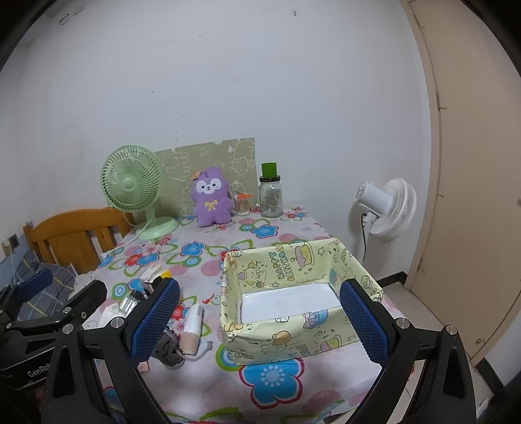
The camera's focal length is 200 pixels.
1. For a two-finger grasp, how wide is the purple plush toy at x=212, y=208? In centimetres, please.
12.6
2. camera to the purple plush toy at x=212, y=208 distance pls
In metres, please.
0.667
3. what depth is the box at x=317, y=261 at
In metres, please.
0.338
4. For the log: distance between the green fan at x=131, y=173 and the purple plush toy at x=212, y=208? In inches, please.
11.7
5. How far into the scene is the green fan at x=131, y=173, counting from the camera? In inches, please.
19.6
